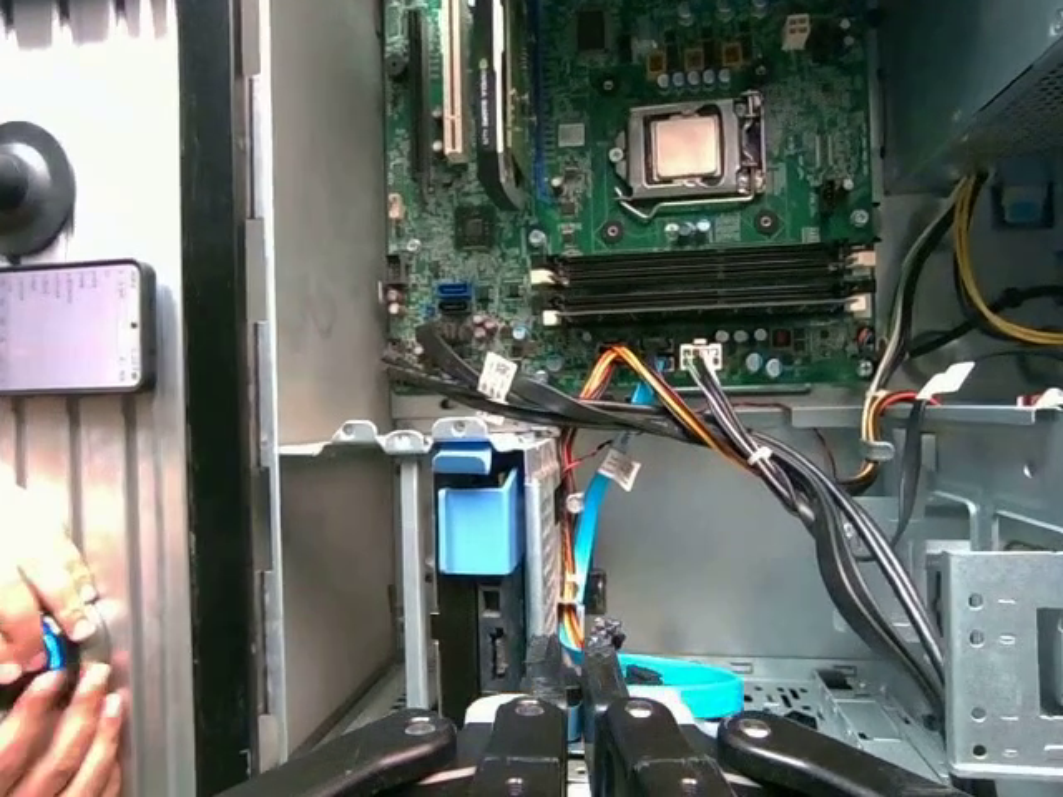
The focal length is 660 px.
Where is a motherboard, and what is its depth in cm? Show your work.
Pixel: (636, 173)
Opposite edges: (389, 195), (874, 195)
Apparent span = 874 - 389 = 485 px
Physical span ≈ 24.2 cm
Depth = focal length * physical span / apparent span = 660 * 24.2 / 485 = 32.9 cm
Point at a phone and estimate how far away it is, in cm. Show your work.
Pixel: (75, 319)
Opposite edges: (78, 263), (78, 394)
Apparent span = 394 - 263 = 131 px
Physical span ≈ 7.8 cm
Depth = focal length * physical span / apparent span = 660 * 7.8 / 131 = 39.3 cm
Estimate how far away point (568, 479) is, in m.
0.281
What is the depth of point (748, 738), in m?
0.104
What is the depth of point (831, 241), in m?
0.311
